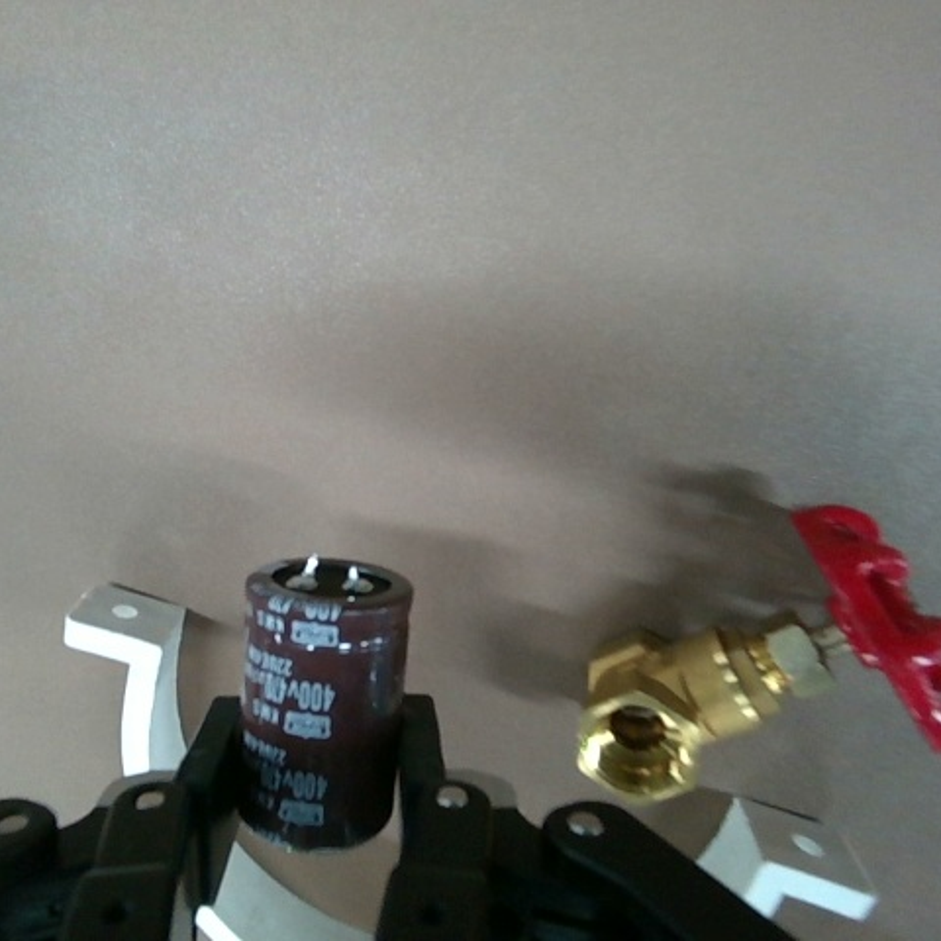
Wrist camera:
If you stretched a string from the brass valve near x=694, y=694 straight to the capacitor near x=326, y=694, how long would it be, in mm? Answer in JSON. -> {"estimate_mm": 84}
the capacitor near x=326, y=694, width
[mm] Answer in JSON. -> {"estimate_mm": 28}
quick check: the white bracket near x=128, y=649 or the capacitor near x=326, y=694 closer to cam? Answer in JSON. -> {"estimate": "capacitor"}
Tell me the distance between the camera and the brass valve near x=694, y=694. [mm] Answer in JSON. -> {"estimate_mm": 160}
How much length does the capacitor near x=326, y=694 have, in mm? Answer in JSON. -> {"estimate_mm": 52}
